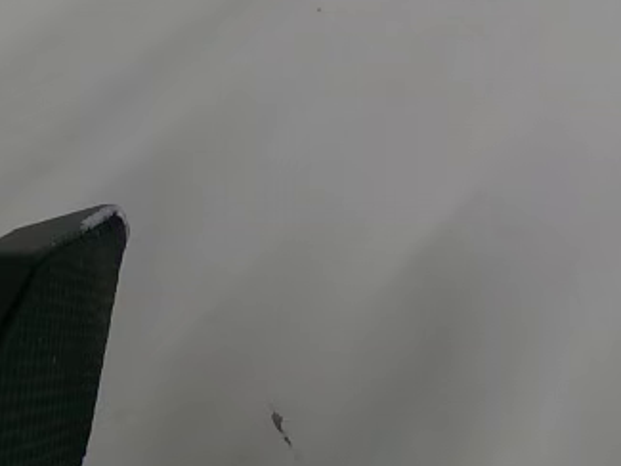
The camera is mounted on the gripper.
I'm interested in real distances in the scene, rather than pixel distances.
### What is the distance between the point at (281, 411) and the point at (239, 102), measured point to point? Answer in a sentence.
The estimated distance from the point at (239, 102) to the point at (281, 411) is 7.4 cm.

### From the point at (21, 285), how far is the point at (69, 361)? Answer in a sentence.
The segment joining the point at (21, 285) and the point at (69, 361) has a length of 1.5 cm.

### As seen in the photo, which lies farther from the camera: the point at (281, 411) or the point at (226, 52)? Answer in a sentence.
Ranking the point at (281, 411) and the point at (226, 52) by depth, the farther comes out as the point at (226, 52).

